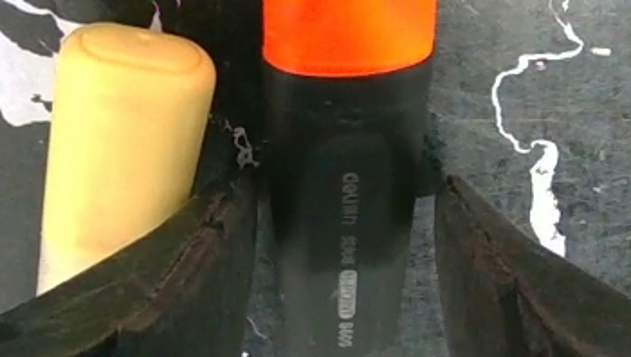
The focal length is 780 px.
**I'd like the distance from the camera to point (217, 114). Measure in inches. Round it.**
Looks like 6 in.

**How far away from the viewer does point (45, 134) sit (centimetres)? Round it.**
Close to 14 cm.

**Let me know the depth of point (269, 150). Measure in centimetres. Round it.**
Looks like 13 cm.

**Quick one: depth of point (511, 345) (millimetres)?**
Maybe 78 mm.

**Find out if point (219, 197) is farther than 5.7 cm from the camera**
yes

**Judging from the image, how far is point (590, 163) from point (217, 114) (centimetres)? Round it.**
7 cm

